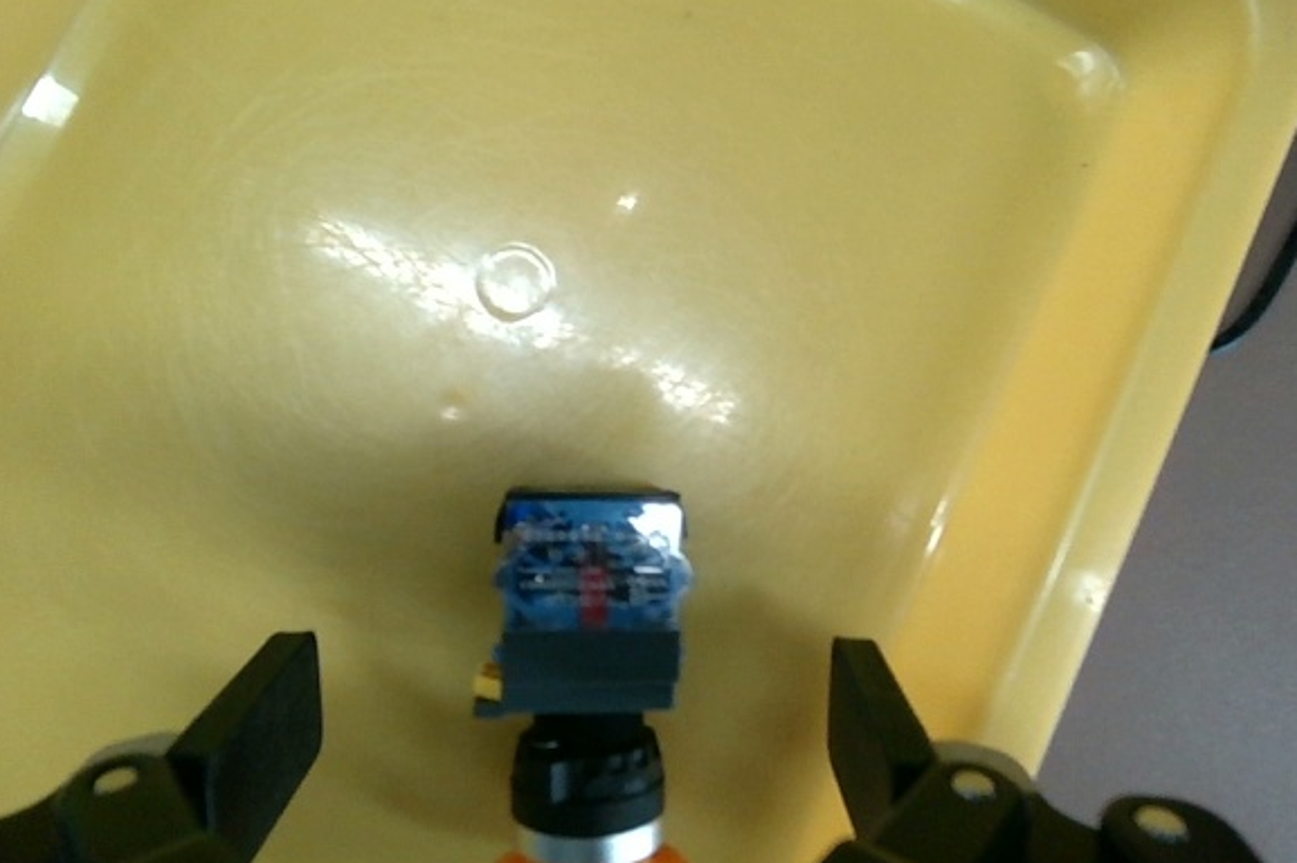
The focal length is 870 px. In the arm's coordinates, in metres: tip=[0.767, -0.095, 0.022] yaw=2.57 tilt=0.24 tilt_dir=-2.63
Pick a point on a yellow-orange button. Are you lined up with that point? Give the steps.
Yellow-orange button: at (590, 619)
Going straight down, the gripper lands at: (582, 660)
Error right in the image ≈ 0.000 m
Error up in the image ≈ 0.009 m
Image right, in the arm's axes = (cos(yaw), sin(yaw)) = (cos(2.57), sin(2.57)) = (-0.841, 0.541)
Image up, in the arm's axes = (-sin(yaw), cos(yaw)) = (-0.541, -0.841)
Move = error right × image right + error up × image up = 0.000 × (-0.841, 0.541) + 0.009 × (-0.541, -0.841) = (-0.005, -0.008) m
Target = tip + move = (0.767, -0.095) + (-0.005, -0.008) = (0.762, -0.103) m
Length of the move = √((-0.005)² + (-0.008)²) = 0.009 m
Lined up (within 0.02 m)? 0.009 < 0.02, so yes
